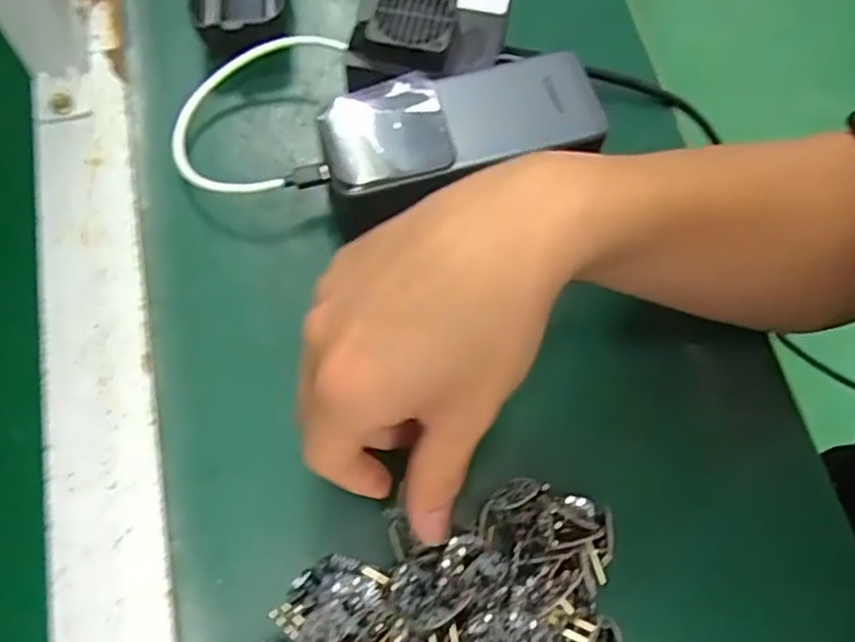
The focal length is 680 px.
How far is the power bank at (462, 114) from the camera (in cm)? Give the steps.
Edge pixels: (321, 147), (594, 93)
True size ≈ 13.1 cm
Size in pixels = √((594 - 321)² + (147 - 93)²) = 278 px
Distance from the camera = focal length · true size / size in pixels = 680 · 13.1 / 278 = 32.0 cm
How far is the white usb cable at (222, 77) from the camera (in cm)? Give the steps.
Edge pixels: (179, 174), (347, 45)
True size ≈ 11.0 cm
Size in pixels = √((347 - 179)² + (174 - 45)²) = 212 px
Distance from the camera = focal length · true size / size in pixels = 680 · 11.0 / 212 = 35.3 cm
